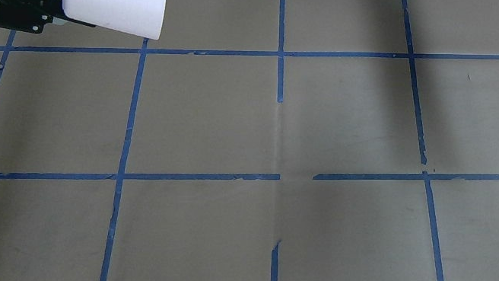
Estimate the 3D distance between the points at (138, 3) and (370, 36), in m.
0.582
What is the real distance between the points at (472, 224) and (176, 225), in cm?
45.7
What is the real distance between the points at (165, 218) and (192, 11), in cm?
39.8
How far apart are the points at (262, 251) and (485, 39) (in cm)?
56.7
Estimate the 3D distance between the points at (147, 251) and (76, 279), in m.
0.102
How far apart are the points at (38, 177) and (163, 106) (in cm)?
21.9
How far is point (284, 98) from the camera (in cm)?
91.9
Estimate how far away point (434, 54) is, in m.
0.985
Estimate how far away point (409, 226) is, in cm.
82.1
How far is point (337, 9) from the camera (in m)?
1.030
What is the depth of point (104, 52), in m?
0.950
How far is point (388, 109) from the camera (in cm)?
92.5
